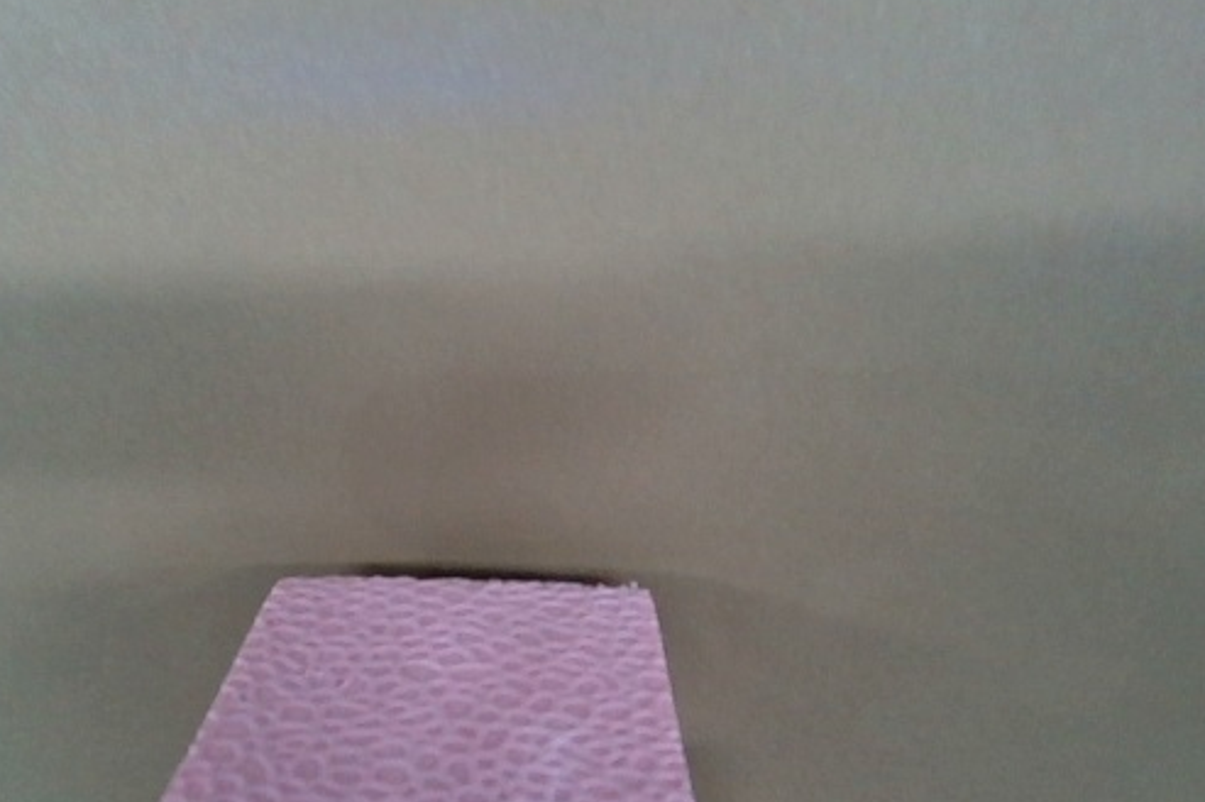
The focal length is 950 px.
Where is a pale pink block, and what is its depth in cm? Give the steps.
Location: (428, 754)
Edges: (187, 754), (687, 771)
Size in the image = √((687 − 187)² + (771 − 754)²) = 500 px
Physical size ≈ 5.9 cm
Distance from the camera = focal length × physical size ÷ size in the image = 950 × 5.9 ÷ 500 = 11.2 cm
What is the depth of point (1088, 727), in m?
0.17
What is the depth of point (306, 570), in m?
0.17
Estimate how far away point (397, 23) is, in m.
0.13
